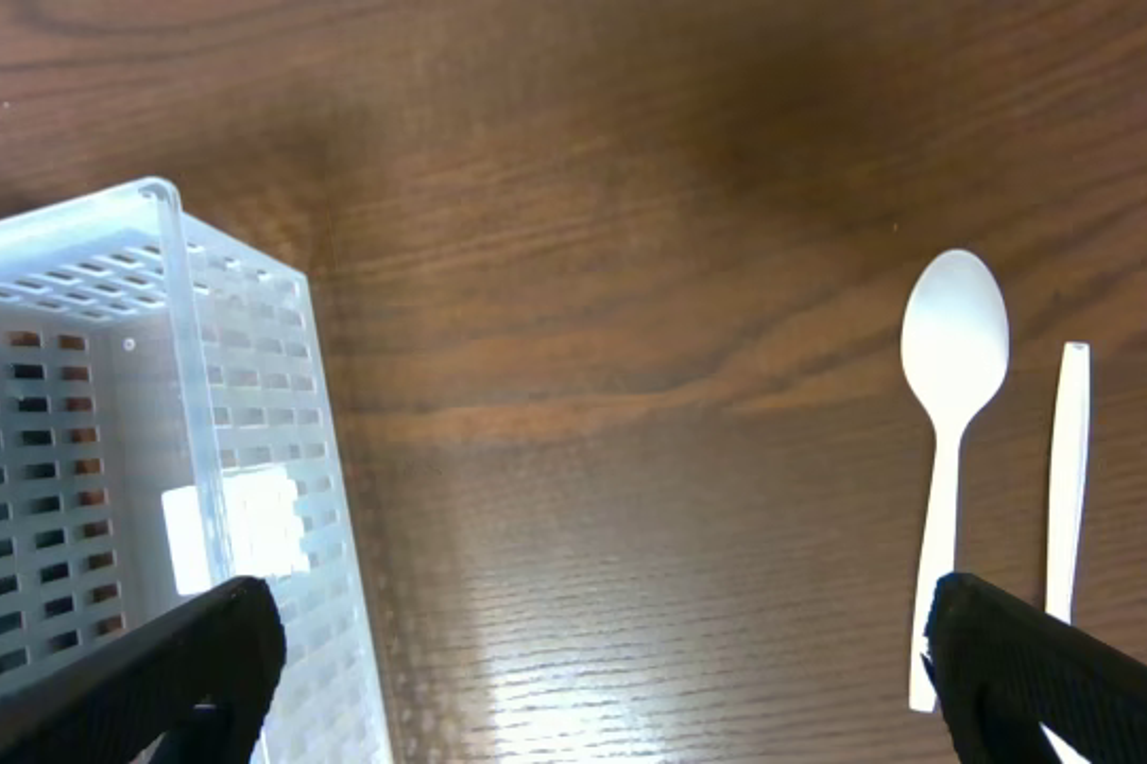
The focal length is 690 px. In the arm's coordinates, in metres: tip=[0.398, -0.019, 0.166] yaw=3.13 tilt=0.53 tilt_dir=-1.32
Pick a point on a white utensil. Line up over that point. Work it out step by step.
White utensil: at (1075, 383)
Spot straight below the gripper: (662, 505)
Gap right in the image ~ 0.149 m
Gap up in the image ~ 0.047 m
Image right, in the arm's axes = (cos(yaw), sin(yaw)) = (cos(3.13), sin(3.13)) = (-1.000, 0.012)
Image up, in the arm's axes = (-sin(yaw), cos(yaw)) = (-0.012, -1.000)
Move = gap right * image right + gap up * image up = 0.149 * (-1.000, 0.012) + 0.047 * (-0.012, -1.000) = (-0.150, -0.045) m
Target = tip + move = (0.398, -0.019) + (-0.150, -0.045) = (0.248, -0.064) m
Distance to move = sqrt((-0.150)**2 + (-0.045)**2) = 0.157 m
Lined up to begin with (within 0.02 m)? 0.157 >= 0.02, so no
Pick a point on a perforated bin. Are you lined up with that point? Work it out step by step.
Perforated bin: at (132, 474)
Spot straight below the gripper: (662, 505)
Gap right in the image ~ -0.231 m
Gap up in the image ~ 0.008 m
Image right, in the arm's axes = (cos(yaw), sin(yaw)) = (cos(3.13), sin(3.13)) = (-1.000, 0.012)
Image up, in the arm's axes = (-sin(yaw), cos(yaw)) = (-0.012, -1.000)
Move = gap right * image right + gap up * image up = -0.231 * (-1.000, 0.012) + 0.008 * (-0.012, -1.000) = (0.231, -0.011) m
Target = tip + move = (0.398, -0.019) + (0.231, -0.011) = (0.629, -0.030) m
Distance to move = sqrt(0.231**2 + (-0.011)**2) = 0.231 m
Lined up (within 0.02 m)? 0.231 >= 0.02, so no
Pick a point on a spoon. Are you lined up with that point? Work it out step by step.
Spoon: at (952, 346)
Spot straight below the gripper: (662, 505)
Gap right in the image ~ 0.106 m
Gap up in the image ~ 0.059 m
Image right, in the arm's axes = (cos(yaw), sin(yaw)) = (cos(3.13), sin(3.13)) = (-1.000, 0.012)
Image up, in the arm's axes = (-sin(yaw), cos(yaw)) = (-0.012, -1.000)
Move = gap right * image right + gap up * image up = 0.106 * (-1.000, 0.012) + 0.059 * (-0.012, -1.000) = (-0.107, -0.058) m
Target = tip + move = (0.398, -0.019) + (-0.107, -0.058) = (0.291, -0.077) m
Distance to move = sqrt((-0.107)**2 + (-0.058)**2) = 0.122 m
Lined up (within 0.02 m)? 0.122 >= 0.02, so no
